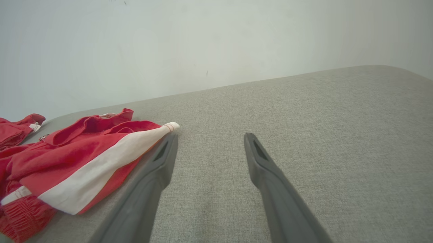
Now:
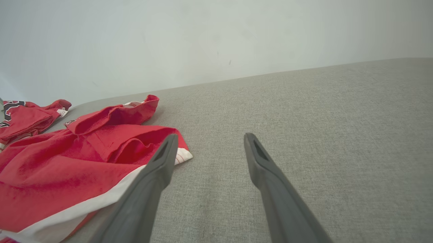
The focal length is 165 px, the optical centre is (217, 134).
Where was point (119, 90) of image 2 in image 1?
[97, 102]
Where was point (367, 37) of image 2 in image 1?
[330, 47]
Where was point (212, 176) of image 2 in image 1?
[180, 184]
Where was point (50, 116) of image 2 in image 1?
[22, 131]
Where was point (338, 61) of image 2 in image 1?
[306, 70]
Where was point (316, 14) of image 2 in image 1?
[282, 28]
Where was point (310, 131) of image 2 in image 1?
[271, 138]
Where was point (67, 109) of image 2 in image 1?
[40, 124]
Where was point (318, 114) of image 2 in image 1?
[279, 121]
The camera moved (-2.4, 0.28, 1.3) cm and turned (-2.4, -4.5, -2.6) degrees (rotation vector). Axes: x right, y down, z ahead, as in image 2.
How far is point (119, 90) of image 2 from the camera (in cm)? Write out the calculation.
In image 1: (97, 102)
Lens distortion: small
Corrected for the turn = (97, 102) rotated by (2.4, 4.5, 2.6) degrees = (116, 92)
Disparity in x = 116 - 119 = -3 px, too small to triangulate
Depth: about 68.5 cm
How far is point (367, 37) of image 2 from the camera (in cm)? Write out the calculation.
In image 1: (330, 47)
Lens distortion: too large to triangulate
Depth: about 41.9 cm
